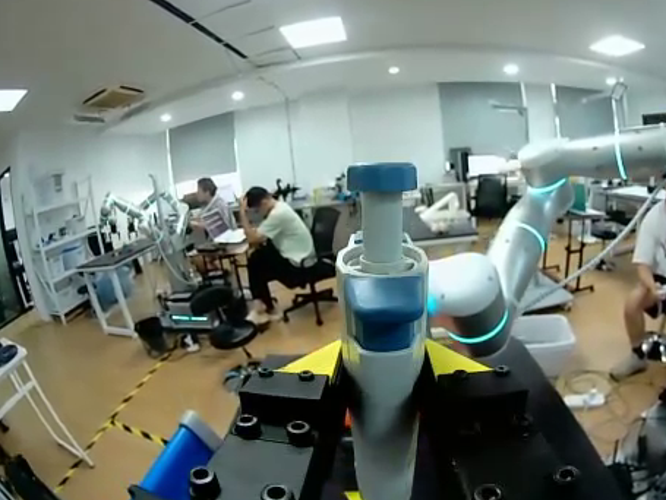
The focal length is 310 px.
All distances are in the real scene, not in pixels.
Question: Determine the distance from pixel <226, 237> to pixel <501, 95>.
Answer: 513 centimeters

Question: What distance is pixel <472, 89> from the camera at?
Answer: 457 centimeters

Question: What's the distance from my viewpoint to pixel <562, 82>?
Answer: 397 centimeters

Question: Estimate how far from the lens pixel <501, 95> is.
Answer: 451 centimeters

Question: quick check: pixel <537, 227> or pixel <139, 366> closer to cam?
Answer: pixel <537, 227>

